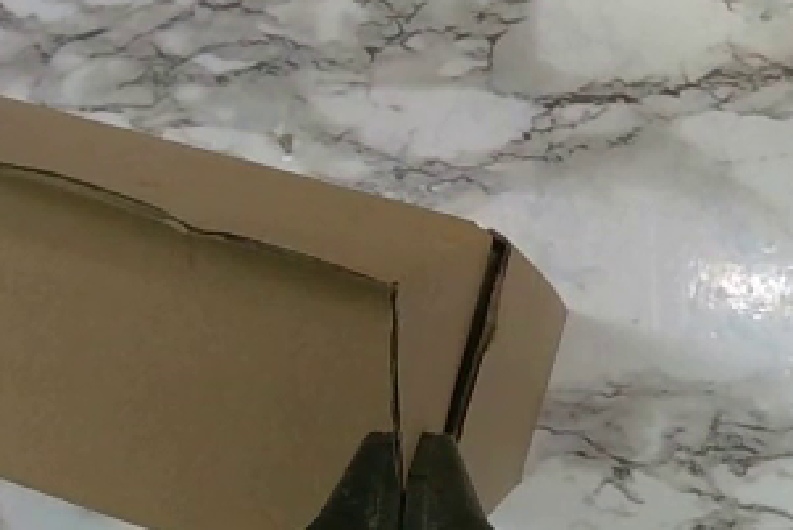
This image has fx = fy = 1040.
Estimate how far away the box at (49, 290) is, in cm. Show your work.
Actual span: about 6.1 cm
Edge pixels: (0, 476), (94, 125)
Apparent span = sqrt((94 - 0)^2 + (476 - 125)^2) = 363 px
Distance from the camera = focal length * actual span / apparent span = 1040 * 6.1 / 363 = 17.5 cm
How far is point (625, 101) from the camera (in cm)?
34.1
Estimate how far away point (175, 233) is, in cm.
16.4
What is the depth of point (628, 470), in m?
0.336
